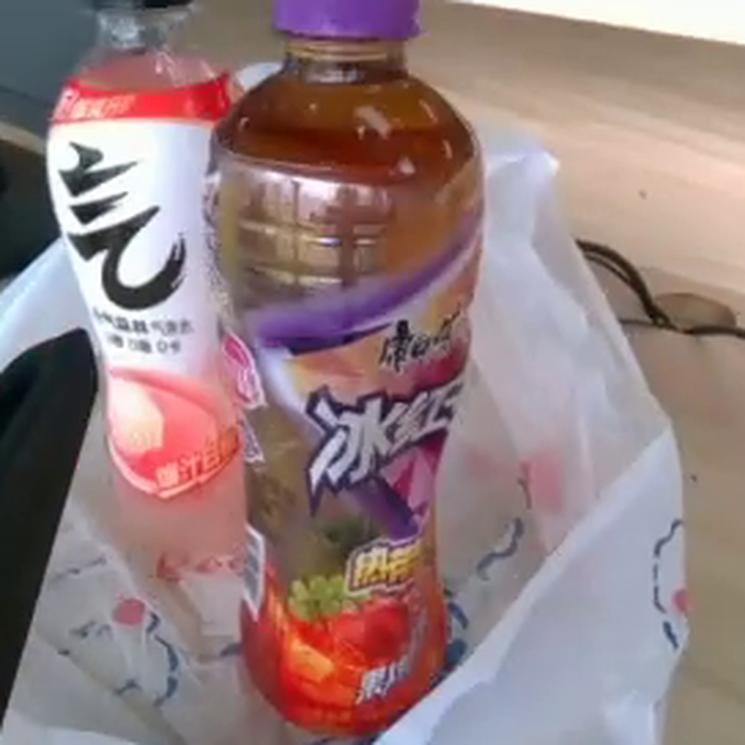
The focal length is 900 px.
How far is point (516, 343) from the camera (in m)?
0.33
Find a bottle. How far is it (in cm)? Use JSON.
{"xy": [346, 160], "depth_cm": 17.3}
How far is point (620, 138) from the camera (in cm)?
50.4
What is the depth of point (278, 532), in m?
0.23
